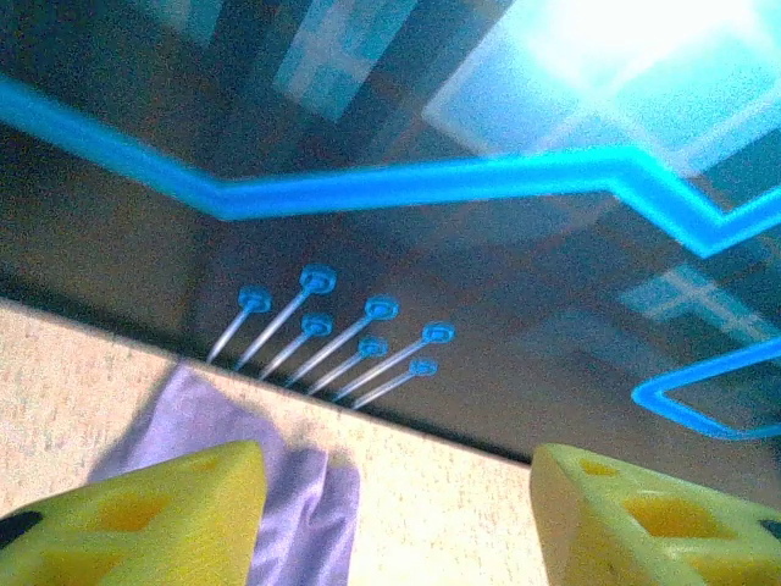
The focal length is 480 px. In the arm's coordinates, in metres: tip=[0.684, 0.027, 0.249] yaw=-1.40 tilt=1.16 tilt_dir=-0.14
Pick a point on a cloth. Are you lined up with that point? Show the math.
Cloth: pixel (308, 525)
Where the gripper would land, going straight down: (157, 550)
Offset right in the image ≈ 0.084 m
Offset up in the image ≈ 0.019 m
Image right, in the arm's axes = (cos(yaw), sin(yaw)) = (cos(-1.40), sin(-1.40)) = (0.170, -0.985)
Image up, in the arm's axes = (-sin(yaw), cos(yaw)) = (0.985, 0.170)
Move = offset right × image right + offset up × image up = 0.084 × (0.170, -0.985) + 0.019 × (0.985, 0.170) = (0.033, -0.080) m
Goal = tip + move = (0.684, 0.027) + (0.033, -0.080) = (0.717, -0.053) m
Length of the move = √(0.033² + (-0.080)²) = 0.087 m
Lined up (within 0.02 m)? 0.087 ≥ 0.02, so no
